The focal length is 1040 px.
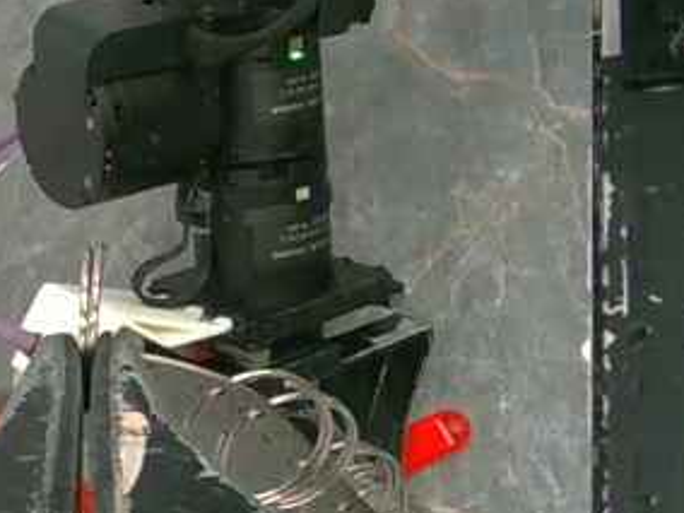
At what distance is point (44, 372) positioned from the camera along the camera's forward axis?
0.398 feet

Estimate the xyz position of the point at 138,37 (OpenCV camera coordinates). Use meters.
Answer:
(-0.068, -0.073, 0.339)

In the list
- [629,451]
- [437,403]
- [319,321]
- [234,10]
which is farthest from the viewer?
[437,403]

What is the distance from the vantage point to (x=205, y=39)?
1.165 ft

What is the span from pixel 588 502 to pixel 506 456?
0.04 meters

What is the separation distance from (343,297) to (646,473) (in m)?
0.16

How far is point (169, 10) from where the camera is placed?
1.164 ft

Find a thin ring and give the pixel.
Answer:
(95,297)

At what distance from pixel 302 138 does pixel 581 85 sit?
0.836ft

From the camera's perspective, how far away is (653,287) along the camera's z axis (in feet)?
1.73

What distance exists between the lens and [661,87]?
586 millimetres

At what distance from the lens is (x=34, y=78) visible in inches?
13.73

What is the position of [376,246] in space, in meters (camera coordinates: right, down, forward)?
(0.016, -0.006, 0.584)

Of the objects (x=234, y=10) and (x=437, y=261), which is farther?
(x=437, y=261)

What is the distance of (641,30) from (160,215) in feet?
0.94

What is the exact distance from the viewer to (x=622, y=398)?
19.79 inches

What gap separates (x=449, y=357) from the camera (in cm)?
53.6

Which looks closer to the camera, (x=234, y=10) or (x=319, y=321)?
(x=234, y=10)
